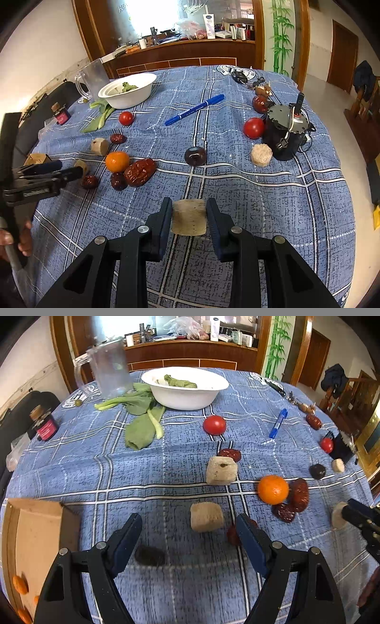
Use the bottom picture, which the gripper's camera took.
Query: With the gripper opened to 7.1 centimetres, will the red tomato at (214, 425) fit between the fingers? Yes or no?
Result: yes
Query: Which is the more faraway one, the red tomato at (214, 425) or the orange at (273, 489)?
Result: red tomato
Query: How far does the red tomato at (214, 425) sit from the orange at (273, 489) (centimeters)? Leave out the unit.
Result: 11
